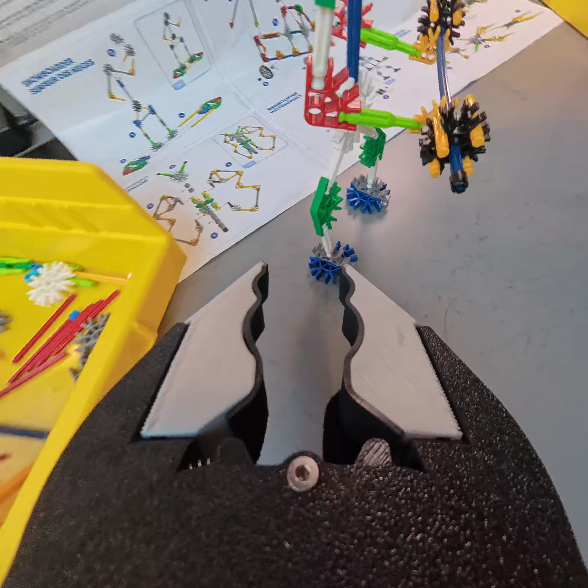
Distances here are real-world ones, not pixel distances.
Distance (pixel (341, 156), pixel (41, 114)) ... 32.0 cm
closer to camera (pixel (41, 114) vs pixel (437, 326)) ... Pixel (437, 326)
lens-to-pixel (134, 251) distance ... 20.8 cm
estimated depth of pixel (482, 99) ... 28.3 cm
